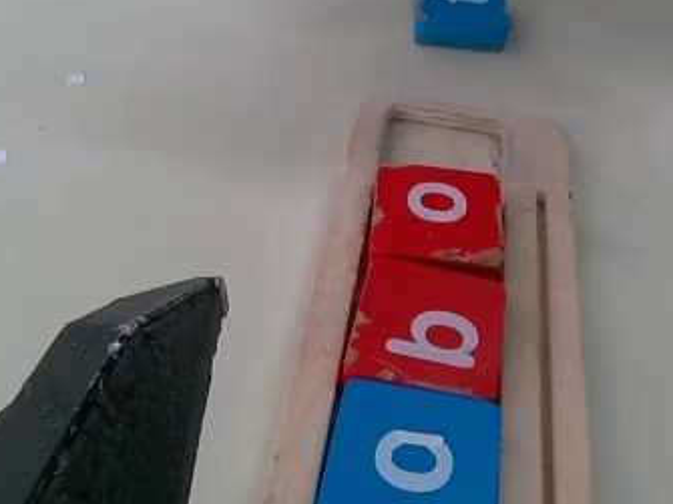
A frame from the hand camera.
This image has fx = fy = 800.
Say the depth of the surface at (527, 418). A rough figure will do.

Somewhere near 16 cm.

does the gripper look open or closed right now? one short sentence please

i can't tell for sure, since only one dark finger is in view at the left edge.

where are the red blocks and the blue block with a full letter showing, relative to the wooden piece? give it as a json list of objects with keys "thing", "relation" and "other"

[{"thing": "red block with the letter o", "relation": "in", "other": "wooden tray"}, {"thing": "red block with the letter b", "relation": "in", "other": "wooden tray"}, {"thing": "blue block with the letter a", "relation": "in", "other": "wooden tray"}]

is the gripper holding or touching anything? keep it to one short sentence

it doesn't look like the visible finger is holding or touching any of the blocks.

